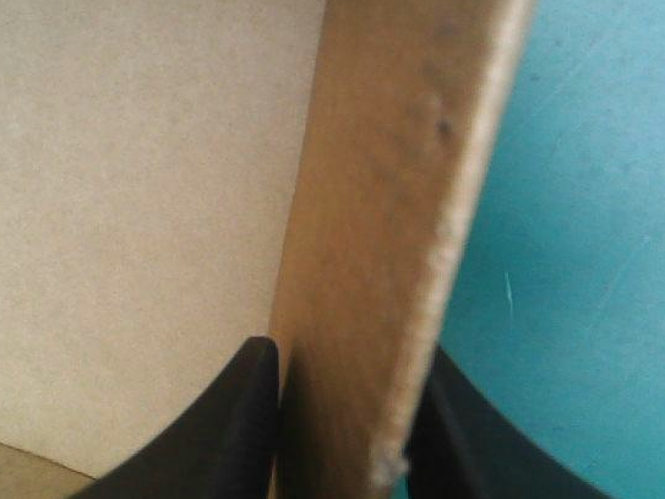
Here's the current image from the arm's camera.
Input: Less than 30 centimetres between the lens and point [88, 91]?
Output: yes
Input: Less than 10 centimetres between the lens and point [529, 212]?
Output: no
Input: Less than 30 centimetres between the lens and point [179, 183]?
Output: yes
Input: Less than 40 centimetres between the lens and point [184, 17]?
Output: yes
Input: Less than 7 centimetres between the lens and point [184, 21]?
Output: no
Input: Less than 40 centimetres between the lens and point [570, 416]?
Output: yes
